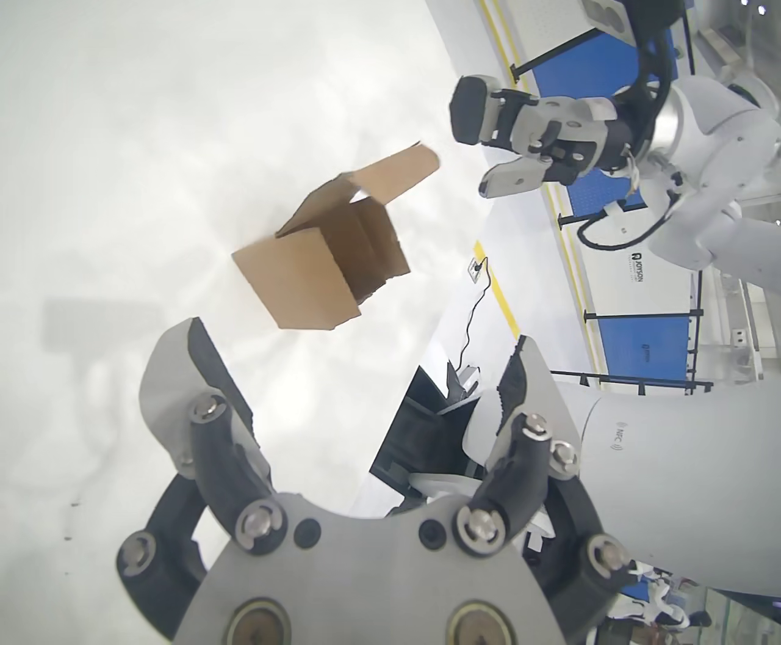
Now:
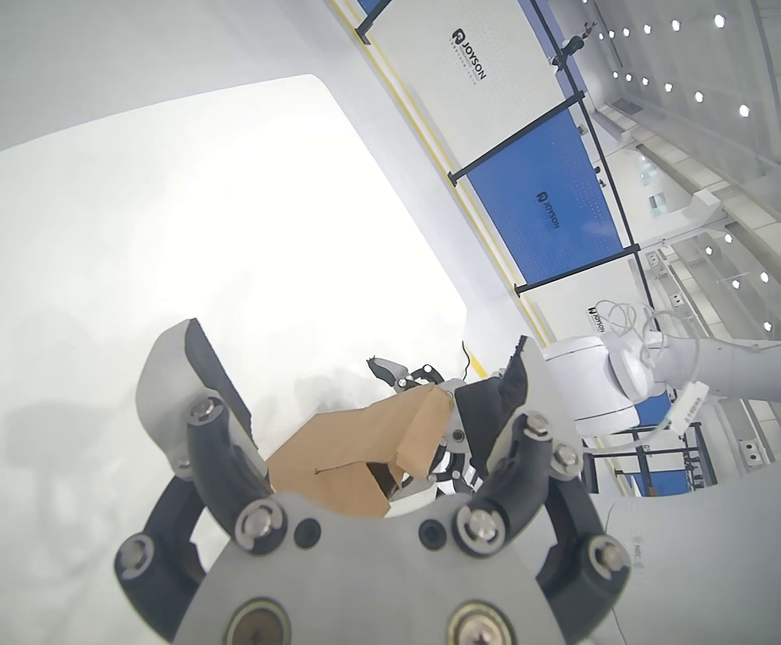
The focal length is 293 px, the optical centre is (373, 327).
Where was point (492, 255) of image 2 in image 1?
hidden
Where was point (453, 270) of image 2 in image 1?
hidden
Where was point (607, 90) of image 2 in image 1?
[712, 7]
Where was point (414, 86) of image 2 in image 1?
out of view
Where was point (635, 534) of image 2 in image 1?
[619, 420]
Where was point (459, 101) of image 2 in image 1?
out of view
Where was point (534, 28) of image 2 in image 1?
out of view
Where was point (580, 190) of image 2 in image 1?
hidden
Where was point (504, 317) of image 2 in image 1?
[538, 248]
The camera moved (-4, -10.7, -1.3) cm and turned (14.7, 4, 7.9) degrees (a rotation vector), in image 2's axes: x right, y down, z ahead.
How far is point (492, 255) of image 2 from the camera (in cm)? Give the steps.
In image 1: hidden, so can't triangulate
Estimated depth ≈ 300.9 cm
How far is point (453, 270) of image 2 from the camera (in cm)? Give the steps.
In image 1: hidden, so can't triangulate
Estimated depth ≈ 233.3 cm
